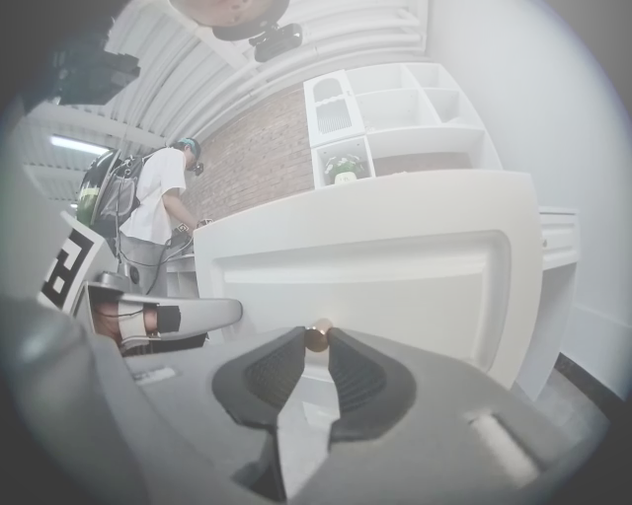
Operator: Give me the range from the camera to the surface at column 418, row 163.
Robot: 78.2 centimeters.
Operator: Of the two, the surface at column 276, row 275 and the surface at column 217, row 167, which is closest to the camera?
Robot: The surface at column 276, row 275.
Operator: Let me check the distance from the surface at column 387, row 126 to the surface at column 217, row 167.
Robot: 178.2 centimeters.
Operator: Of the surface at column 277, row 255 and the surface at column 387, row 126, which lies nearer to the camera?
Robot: The surface at column 277, row 255.
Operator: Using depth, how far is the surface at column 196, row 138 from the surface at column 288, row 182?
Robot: 187.9 centimeters.
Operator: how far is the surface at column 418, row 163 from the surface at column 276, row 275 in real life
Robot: 114.8 centimeters.
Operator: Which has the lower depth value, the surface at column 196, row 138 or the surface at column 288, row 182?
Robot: The surface at column 288, row 182.
